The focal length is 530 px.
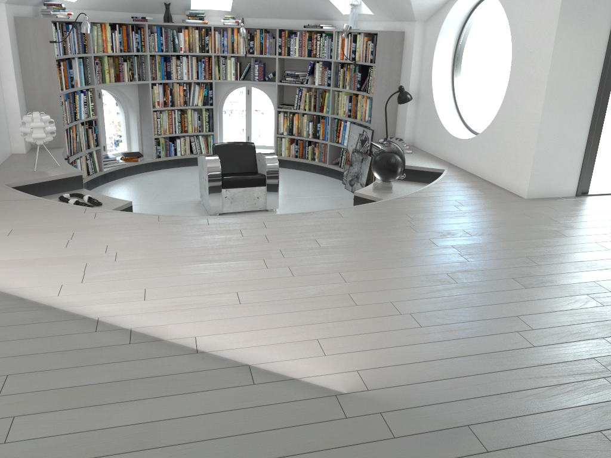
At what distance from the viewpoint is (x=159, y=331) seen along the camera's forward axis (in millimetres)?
2435

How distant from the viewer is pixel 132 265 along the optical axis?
10.1 feet

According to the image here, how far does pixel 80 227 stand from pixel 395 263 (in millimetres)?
2137

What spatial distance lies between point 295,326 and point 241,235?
120cm

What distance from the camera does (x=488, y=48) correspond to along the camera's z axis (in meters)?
29.9

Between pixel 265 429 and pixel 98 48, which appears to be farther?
pixel 98 48

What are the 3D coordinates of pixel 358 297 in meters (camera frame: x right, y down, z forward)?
(0.28, 0.45, 2.82)

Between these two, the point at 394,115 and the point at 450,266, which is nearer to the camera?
the point at 450,266

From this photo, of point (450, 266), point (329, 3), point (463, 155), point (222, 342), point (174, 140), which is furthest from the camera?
point (174, 140)

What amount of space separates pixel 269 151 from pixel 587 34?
5.09 m

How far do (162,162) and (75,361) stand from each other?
5.87m

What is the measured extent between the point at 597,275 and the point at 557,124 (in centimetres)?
176

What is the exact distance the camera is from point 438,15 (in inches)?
234

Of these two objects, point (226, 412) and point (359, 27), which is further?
point (359, 27)

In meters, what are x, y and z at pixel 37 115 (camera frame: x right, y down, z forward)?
(-2.45, -0.89, 4.84)

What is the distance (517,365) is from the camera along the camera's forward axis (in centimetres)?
228

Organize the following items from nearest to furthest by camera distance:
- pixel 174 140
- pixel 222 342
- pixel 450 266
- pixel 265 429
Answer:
pixel 265 429, pixel 222 342, pixel 450 266, pixel 174 140

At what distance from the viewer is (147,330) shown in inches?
95.9

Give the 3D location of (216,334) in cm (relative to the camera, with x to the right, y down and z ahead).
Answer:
(-41, 56, 243)

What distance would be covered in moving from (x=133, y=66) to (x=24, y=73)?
182 centimetres

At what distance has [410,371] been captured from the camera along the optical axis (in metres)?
2.22

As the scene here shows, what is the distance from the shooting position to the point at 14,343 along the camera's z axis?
2.30 m

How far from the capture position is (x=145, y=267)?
3068 mm
